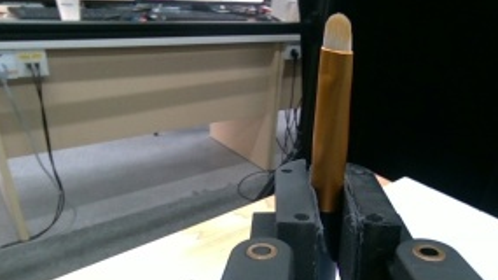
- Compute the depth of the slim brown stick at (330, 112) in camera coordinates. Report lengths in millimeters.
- 91 millimeters
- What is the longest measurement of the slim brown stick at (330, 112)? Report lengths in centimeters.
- 4.8 centimeters
